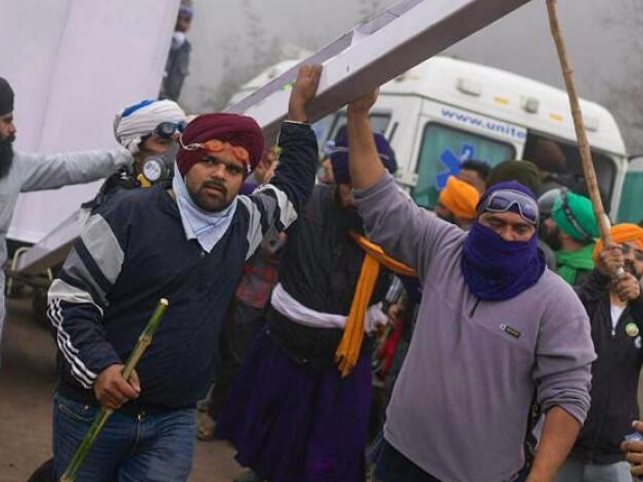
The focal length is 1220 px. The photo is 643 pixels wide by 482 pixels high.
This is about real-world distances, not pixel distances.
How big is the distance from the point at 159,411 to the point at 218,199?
2.36 feet

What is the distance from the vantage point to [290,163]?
14.3 ft

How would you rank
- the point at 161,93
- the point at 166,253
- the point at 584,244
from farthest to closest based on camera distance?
the point at 161,93 → the point at 584,244 → the point at 166,253

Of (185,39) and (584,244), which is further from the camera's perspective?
(185,39)

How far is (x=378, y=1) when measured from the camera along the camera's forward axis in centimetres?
2482

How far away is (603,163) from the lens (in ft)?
36.4

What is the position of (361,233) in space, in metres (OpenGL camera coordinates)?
(0.21, 0.04, -6.18)

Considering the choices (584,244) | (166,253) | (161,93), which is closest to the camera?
(166,253)

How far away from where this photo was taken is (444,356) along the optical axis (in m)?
4.17

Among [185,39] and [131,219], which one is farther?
[185,39]

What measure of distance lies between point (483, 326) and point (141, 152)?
2.14 meters

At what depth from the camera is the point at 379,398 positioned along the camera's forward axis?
8001mm

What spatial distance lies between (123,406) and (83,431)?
18 centimetres

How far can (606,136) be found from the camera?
438 inches

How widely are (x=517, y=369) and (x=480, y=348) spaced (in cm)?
14

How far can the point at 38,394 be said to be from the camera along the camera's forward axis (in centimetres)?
844

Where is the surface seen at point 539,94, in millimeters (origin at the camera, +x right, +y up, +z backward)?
(1937, 1303, -10818)

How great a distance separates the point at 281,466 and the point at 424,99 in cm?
484

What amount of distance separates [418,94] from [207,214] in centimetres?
639

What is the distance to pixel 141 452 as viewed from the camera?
4.02 metres

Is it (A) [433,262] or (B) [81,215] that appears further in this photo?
(B) [81,215]

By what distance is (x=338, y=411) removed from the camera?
6.09 meters

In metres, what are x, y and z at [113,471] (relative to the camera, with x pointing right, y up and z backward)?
(-0.68, -0.76, -4.06)
